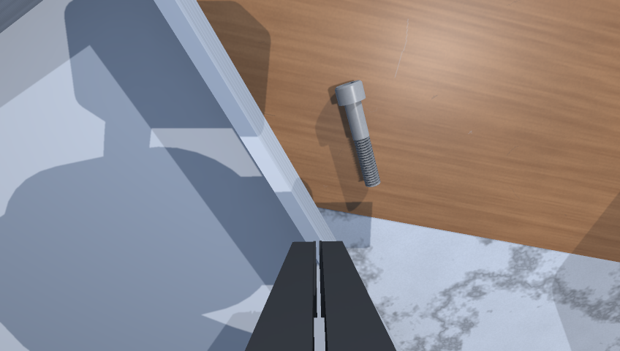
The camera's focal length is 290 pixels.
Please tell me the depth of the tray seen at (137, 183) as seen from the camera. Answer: 4.4 inches
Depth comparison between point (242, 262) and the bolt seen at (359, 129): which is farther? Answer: Point (242, 262)
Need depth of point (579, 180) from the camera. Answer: 4.3 inches
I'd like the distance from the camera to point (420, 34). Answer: 3.7 inches
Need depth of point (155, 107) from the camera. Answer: 3.9 inches
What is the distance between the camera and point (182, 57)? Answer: 3.7 inches
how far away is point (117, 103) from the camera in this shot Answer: 3.9 inches
